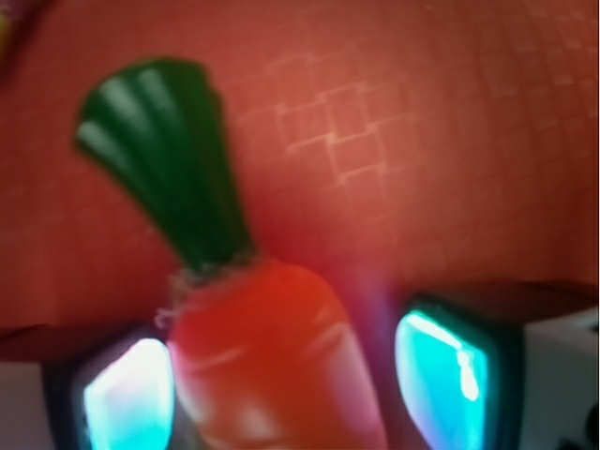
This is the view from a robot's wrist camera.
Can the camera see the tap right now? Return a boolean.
false
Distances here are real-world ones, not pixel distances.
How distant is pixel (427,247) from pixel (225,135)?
5.1 centimeters
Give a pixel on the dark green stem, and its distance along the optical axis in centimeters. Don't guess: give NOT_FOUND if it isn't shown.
(173,159), 6.4 centimeters
